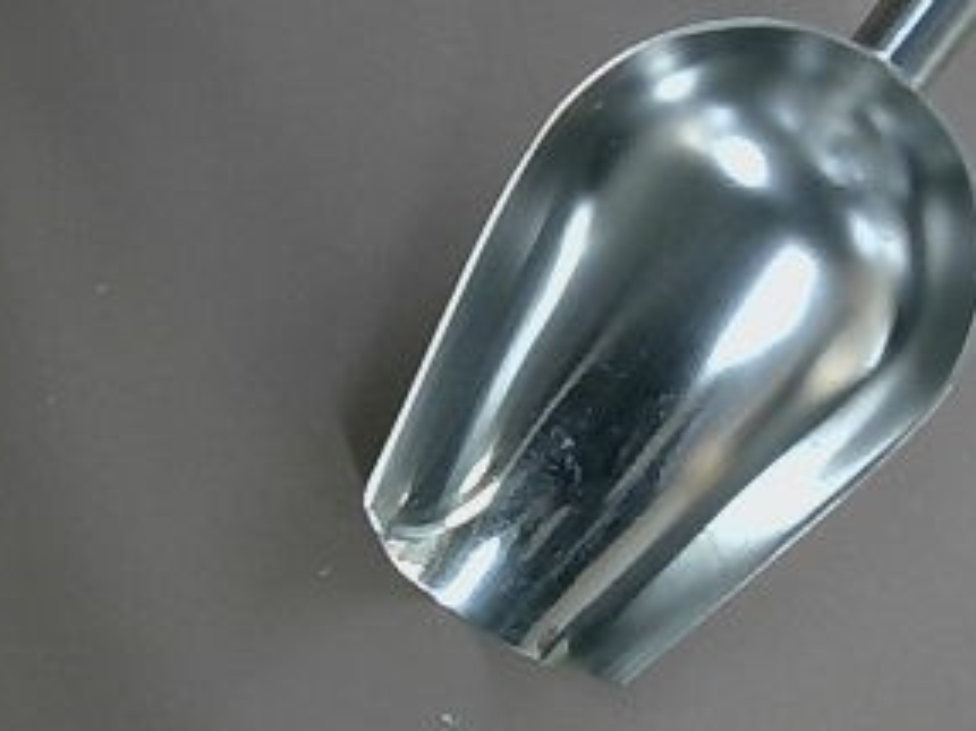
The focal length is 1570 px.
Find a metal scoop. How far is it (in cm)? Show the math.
Location: (698, 389)
Edges: (716, 21), (975, 304)
Span in pixels = sqrt((975 - 716)**2 + (304 - 21)**2) = 384 px
Physical span ~ 7.6 cm
Depth = focal length * physical span / span in pixels = 1570 * 7.6 / 384 = 31.1 cm
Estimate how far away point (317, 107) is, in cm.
33.7
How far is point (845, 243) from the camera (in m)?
0.325
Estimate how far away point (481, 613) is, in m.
0.339
